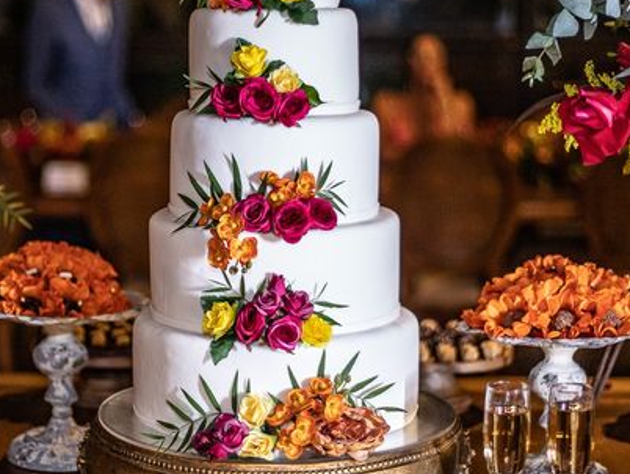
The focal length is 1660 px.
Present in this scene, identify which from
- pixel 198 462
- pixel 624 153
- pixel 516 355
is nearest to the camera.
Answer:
pixel 198 462

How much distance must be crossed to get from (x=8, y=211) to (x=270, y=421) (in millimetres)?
1007

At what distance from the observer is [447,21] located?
966 cm

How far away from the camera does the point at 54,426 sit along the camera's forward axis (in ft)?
11.7

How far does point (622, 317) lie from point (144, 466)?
0.97 m

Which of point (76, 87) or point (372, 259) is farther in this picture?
point (76, 87)

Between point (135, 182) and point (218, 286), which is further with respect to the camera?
point (135, 182)

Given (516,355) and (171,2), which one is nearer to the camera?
(516,355)

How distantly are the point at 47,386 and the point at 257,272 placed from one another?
1.01m

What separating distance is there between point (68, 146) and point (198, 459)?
4437mm

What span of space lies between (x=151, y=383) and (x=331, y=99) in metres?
0.65

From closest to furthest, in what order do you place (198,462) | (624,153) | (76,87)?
(198,462)
(624,153)
(76,87)

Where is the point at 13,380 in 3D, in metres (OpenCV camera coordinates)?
(-0.76, 0.36, 4.17)

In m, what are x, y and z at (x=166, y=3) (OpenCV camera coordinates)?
(-0.88, -1.38, 9.84)

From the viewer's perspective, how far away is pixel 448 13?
9.68 m

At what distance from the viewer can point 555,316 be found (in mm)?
3272

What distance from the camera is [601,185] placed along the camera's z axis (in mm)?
6161

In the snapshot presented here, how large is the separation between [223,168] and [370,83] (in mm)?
6464

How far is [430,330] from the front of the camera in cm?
394

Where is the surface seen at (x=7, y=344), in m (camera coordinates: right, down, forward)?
(-1.06, 0.37, 5.72)

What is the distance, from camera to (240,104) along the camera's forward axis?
10.0 feet

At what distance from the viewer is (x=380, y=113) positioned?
845 cm

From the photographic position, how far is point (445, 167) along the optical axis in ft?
19.3
